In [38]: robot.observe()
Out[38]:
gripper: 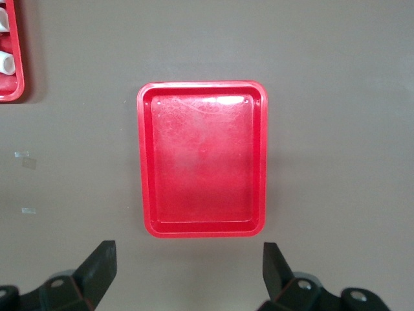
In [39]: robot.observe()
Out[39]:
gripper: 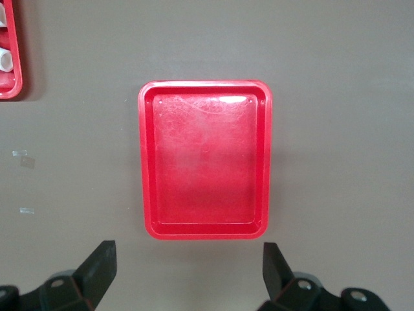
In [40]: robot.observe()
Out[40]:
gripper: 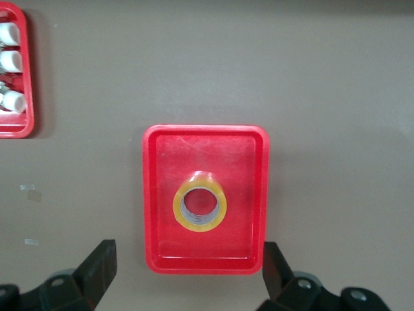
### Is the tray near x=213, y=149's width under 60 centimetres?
Yes

